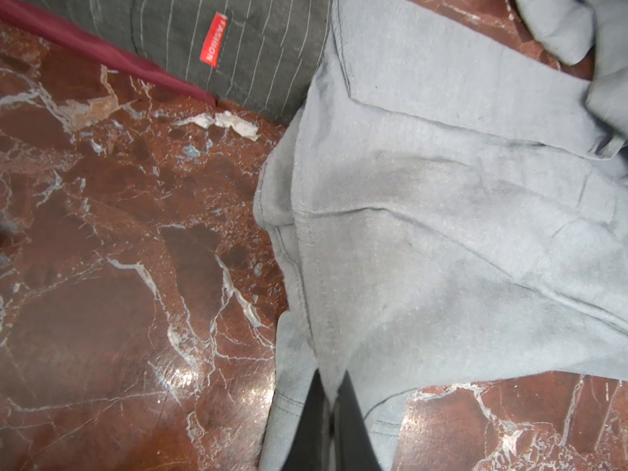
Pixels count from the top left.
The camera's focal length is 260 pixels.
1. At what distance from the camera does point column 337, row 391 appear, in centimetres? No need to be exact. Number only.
8
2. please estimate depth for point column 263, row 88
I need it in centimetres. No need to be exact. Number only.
17
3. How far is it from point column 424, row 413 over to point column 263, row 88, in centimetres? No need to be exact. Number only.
25
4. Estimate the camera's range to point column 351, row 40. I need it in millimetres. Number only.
201
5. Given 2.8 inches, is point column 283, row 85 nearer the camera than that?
Nope.
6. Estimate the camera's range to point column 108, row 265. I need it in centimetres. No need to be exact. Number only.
18
